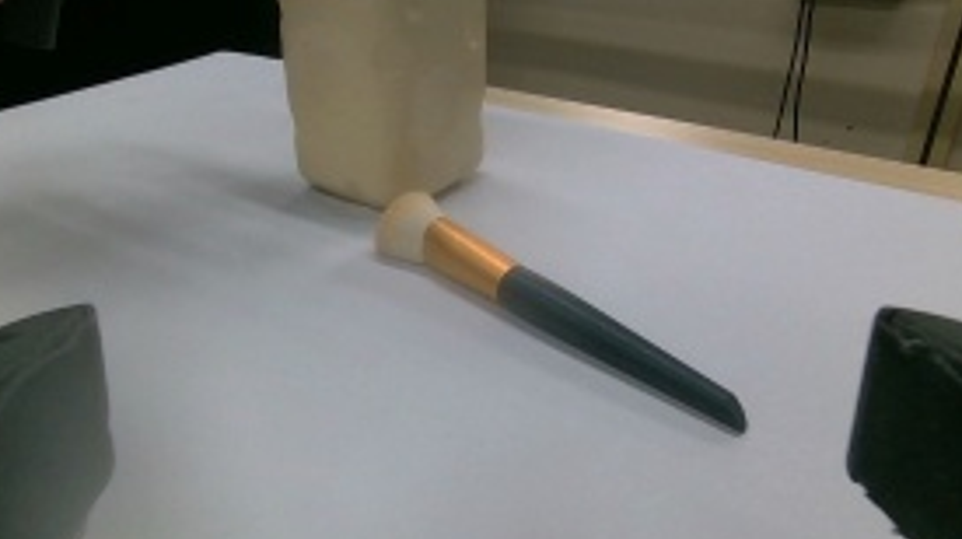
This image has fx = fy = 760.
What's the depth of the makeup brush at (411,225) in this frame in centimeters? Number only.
32.0
